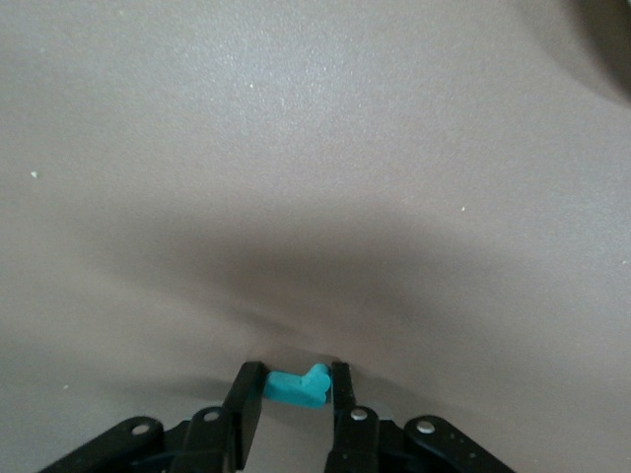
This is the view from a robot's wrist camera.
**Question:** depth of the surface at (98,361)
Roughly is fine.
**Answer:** About 15 cm

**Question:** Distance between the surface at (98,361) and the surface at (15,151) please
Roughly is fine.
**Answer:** About 9 cm

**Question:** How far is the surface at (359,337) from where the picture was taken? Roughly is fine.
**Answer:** About 15 cm

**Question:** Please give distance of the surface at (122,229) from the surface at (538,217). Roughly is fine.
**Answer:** About 16 cm

